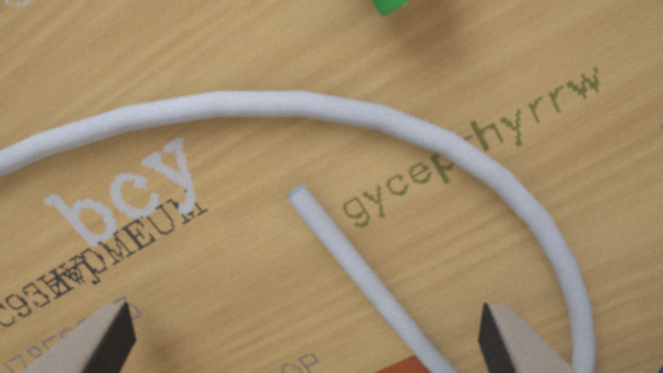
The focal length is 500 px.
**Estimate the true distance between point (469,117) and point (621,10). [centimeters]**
Somewhere around 4.1 centimeters.

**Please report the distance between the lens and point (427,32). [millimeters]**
The camera is 118 millimeters from point (427,32).

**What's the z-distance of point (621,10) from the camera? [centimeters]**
The camera is 11.4 centimeters from point (621,10).

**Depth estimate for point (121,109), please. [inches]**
Somewhere near 4.9 inches.

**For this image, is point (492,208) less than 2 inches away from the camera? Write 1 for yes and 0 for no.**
0

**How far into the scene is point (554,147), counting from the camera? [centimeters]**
It's 12.7 centimeters away.

